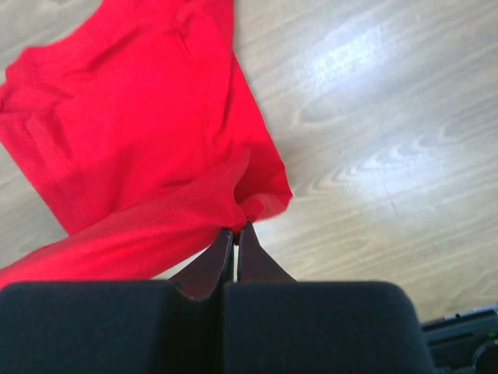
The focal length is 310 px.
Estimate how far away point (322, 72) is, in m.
0.288
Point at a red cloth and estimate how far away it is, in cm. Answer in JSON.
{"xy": [132, 125], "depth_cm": 31.7}
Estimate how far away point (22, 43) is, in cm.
31.8
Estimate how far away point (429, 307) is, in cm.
32.9
